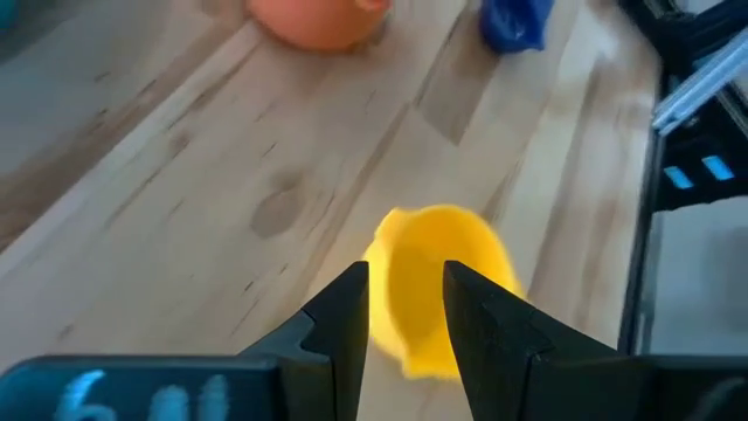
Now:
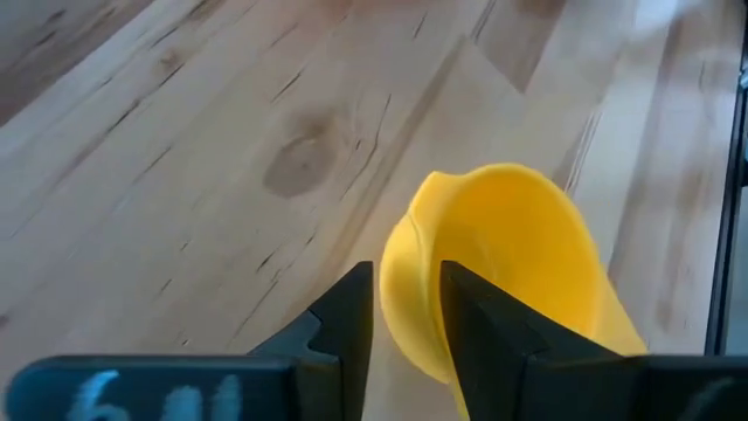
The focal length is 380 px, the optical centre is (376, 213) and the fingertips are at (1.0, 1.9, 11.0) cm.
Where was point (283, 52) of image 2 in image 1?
[264, 126]
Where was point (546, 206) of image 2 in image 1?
[476, 238]
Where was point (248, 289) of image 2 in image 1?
[235, 308]
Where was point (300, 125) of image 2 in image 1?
[277, 182]
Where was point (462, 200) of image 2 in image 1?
[412, 232]
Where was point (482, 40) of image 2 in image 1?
[422, 105]
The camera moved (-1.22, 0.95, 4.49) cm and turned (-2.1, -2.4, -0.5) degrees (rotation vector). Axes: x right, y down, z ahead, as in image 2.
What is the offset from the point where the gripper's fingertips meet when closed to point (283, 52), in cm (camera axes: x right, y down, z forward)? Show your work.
In image 1: (264, 126)
Lens distortion: small
Without the rotation = (264, 126) rotated by (2.1, 2.4, 0.5) degrees = (281, 111)
Disparity in y = 111 − 52 = 59 px
Pixels from centre = 111 − 213 = -102 px
Depth = (focal length × move down − pixels from centre × move ahead) / disparity = (380 × 0.95 − (-102) × 4.49) / 59 = (361 − (-457.98)) / 59 = 818.98 / 59 = 13.9 cm
Right of the camera = (x − centre x) × depth / focal length = (283 − 376) × 13.9 / 380 = -3.4 cm
Down from the camera = (y − centre y) × depth / focal length = (52 − 213) × 13.9 / 380 = -5.9 cm
Offset = (right, down, depth) − fingertips = (-3.4, -5.9, 13.9) − (1.0, 1.9, 11.0) = (-4.4, -7.8, 2.9) cm
If I closed now, would that point be between the fingertips? no
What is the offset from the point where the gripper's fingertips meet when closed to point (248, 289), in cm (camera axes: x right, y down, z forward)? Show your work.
In image 1: (235, 308)
Lens distortion: small
Without the rotation = (235, 308) rotated by (2.1, 2.4, 0.5) degrees = (253, 291)
Disparity in x = 253 − 248 = 5 px, too small to triangulate
Depth by eye ≈ 11.5 cm
Right of the camera = (x − centre x) × depth / focal length = (248 − 376) × 11.5 / 380 = -3.9 cm
Down from the camera = (y − centre y) × depth / focal length = (289 − 213) × 11.5 / 380 = 2.3 cm
Offset = (right, down, depth) − fingertips = (-3.9, 2.3, 11.5) − (1.0, 1.9, 11.0) = (-4.9, 0.4, 0.5) cm
If I closed now, would that point be between the fingertips? maybe
